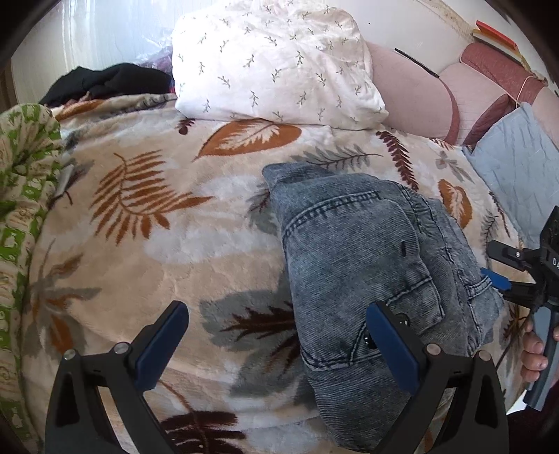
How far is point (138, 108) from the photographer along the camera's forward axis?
28.0cm

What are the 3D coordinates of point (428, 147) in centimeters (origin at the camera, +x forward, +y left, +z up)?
(40.8, -38.8, 23.8)

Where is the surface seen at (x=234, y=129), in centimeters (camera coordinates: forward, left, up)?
(29.6, 6.4, 17.1)

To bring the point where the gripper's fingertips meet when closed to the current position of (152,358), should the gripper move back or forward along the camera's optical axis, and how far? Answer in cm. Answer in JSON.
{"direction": "back", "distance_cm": 6.6}

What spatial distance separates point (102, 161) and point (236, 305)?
286 millimetres

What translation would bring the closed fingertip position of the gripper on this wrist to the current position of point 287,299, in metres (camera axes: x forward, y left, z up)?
(0.038, -0.009, -0.013)

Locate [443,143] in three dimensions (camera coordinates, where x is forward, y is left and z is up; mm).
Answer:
(453, -508, 294)

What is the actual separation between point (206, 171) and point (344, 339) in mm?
223

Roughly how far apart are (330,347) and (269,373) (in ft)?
0.17

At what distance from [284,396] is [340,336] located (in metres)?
0.06

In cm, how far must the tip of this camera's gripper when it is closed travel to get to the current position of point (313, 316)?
2.7

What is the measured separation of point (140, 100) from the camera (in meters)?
0.28

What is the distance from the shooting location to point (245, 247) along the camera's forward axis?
0.620 ft

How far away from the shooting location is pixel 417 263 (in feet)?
0.43

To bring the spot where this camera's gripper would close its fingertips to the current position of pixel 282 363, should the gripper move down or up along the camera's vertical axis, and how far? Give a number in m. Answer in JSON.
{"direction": "down", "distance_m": 0.054}

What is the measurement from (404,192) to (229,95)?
0.911ft

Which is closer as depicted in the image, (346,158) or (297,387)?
(297,387)

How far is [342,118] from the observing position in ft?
1.11

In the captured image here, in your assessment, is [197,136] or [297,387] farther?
[197,136]

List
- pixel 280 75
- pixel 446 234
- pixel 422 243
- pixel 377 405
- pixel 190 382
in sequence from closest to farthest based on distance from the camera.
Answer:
pixel 377 405 < pixel 190 382 < pixel 422 243 < pixel 446 234 < pixel 280 75

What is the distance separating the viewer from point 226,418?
0.11 metres

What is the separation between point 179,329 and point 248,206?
14.7cm

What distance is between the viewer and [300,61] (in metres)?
0.25

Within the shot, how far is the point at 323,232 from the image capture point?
5.66 inches

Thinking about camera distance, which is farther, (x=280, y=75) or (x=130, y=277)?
(x=280, y=75)

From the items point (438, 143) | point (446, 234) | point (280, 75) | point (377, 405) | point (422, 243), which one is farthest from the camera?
point (438, 143)

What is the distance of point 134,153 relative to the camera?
0.791 feet
